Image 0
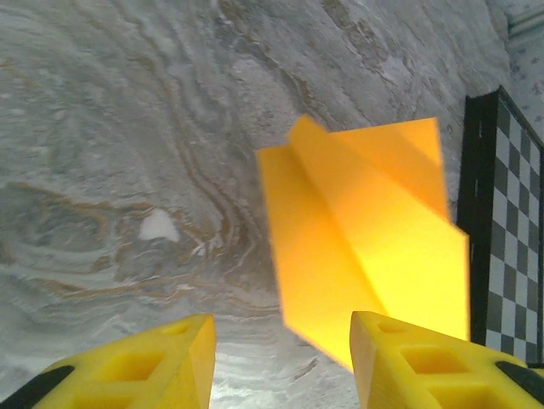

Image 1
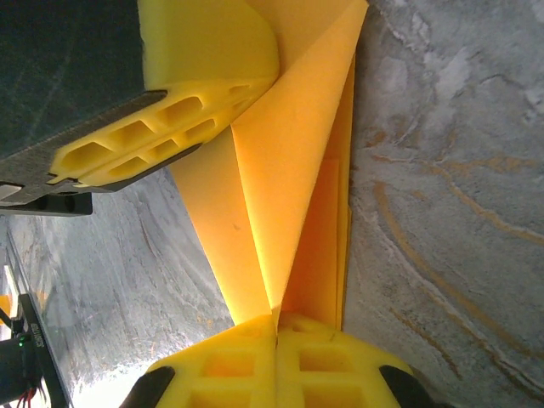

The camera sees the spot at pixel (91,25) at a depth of 0.063m.
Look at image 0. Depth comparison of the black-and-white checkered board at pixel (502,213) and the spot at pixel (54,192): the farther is the black-and-white checkered board at pixel (502,213).
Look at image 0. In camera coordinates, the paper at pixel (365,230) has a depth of 0.167m.
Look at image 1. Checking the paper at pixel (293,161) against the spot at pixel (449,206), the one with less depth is the spot at pixel (449,206).
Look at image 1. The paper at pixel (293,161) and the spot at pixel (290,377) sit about 0.054m from each other.
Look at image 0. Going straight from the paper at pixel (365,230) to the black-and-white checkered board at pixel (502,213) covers 0.314m.
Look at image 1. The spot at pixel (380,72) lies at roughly 0.079m from the camera.
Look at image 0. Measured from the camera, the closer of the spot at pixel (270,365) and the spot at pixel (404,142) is the spot at pixel (404,142).
